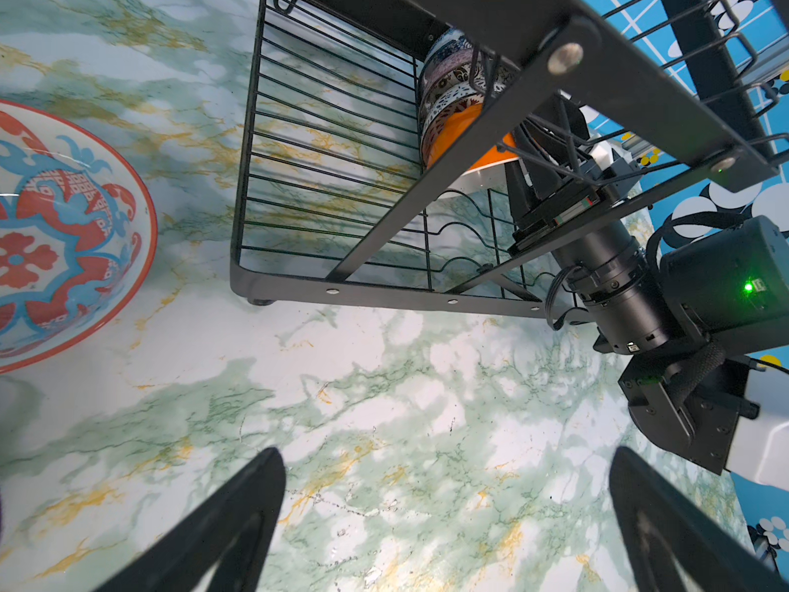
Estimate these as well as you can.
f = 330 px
(1) To be horizontally centred in the wrist-camera photo, does the red-blue floral bowl at pixel <51, 213> need to move right or left?
Solution: right
(2) Which direction, right or left, gets the dish rack at pixel <353, 229> over to the red-blue floral bowl at pixel <51, 213>?
Solution: left
(3) If a person carried the dish rack at pixel <353, 229> to the red-blue floral bowl at pixel <51, 213>, would they be moving it farther from the camera or closer to the camera?
Solution: closer
